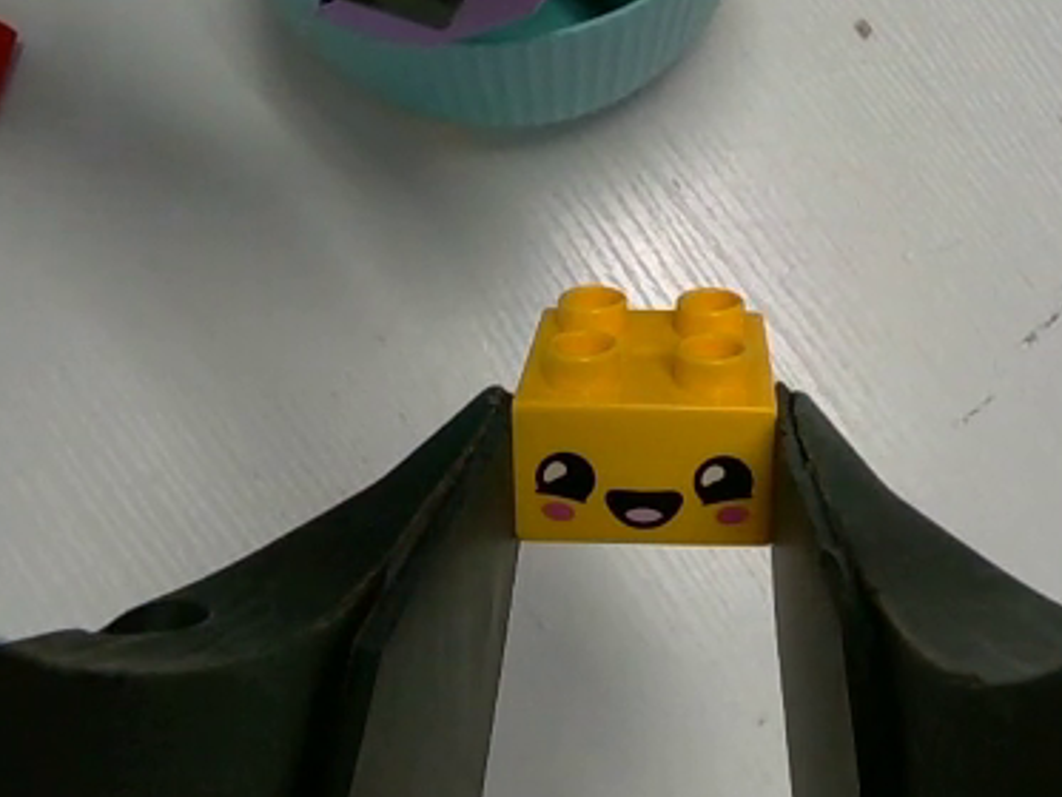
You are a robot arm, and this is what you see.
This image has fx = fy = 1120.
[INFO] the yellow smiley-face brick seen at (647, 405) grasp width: 3.1 centimetres
